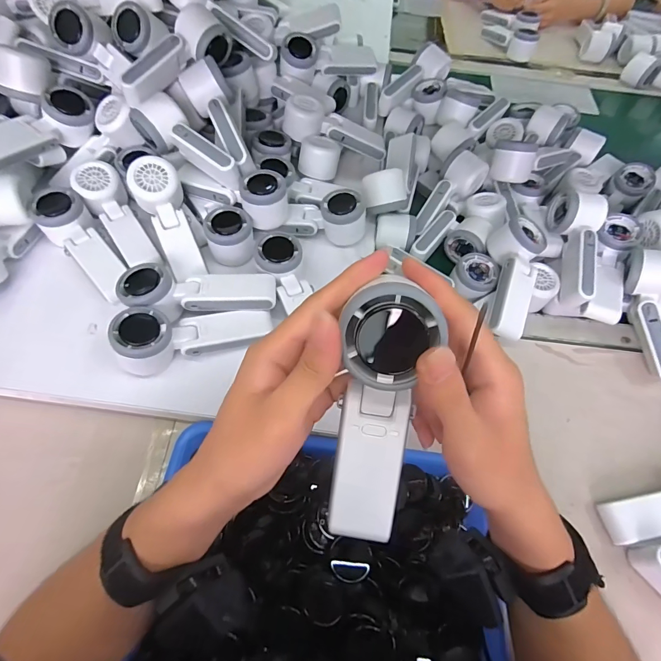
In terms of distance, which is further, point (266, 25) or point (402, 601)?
point (266, 25)

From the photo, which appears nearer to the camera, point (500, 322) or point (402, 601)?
point (402, 601)

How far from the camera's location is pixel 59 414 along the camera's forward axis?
423 millimetres

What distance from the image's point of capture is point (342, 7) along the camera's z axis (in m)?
0.918

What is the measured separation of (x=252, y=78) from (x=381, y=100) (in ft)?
0.695

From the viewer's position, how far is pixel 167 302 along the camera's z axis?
0.416m

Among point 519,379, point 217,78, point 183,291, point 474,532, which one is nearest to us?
point 519,379

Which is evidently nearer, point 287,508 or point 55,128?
point 287,508

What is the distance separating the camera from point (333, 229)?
0.521 m

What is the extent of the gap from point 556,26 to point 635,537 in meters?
1.264

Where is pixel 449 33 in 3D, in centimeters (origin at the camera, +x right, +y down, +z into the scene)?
(30.5, -76.4, 96.9)

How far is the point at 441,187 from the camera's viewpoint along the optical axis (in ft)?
1.830

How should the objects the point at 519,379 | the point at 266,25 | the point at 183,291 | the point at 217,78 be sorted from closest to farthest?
the point at 519,379 < the point at 183,291 < the point at 217,78 < the point at 266,25

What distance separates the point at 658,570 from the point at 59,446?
636 millimetres

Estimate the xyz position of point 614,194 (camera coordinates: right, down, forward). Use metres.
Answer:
(0.474, -0.227, 0.626)

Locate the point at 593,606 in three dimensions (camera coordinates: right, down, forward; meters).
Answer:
(0.179, 0.187, 0.255)

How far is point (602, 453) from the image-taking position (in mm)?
441

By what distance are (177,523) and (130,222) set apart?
417 mm

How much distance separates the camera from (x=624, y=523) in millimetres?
385

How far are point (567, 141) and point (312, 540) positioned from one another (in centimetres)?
74.3

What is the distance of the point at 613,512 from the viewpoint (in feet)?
1.286

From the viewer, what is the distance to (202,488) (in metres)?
0.201

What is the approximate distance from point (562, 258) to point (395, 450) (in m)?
0.442
